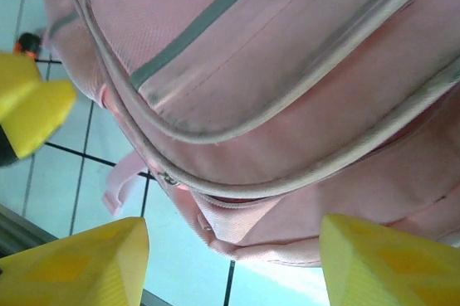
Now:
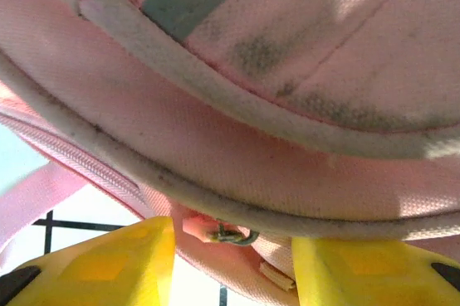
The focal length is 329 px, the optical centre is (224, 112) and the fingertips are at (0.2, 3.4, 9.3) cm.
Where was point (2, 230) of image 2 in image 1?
[120, 178]
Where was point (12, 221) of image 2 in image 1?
[124, 172]
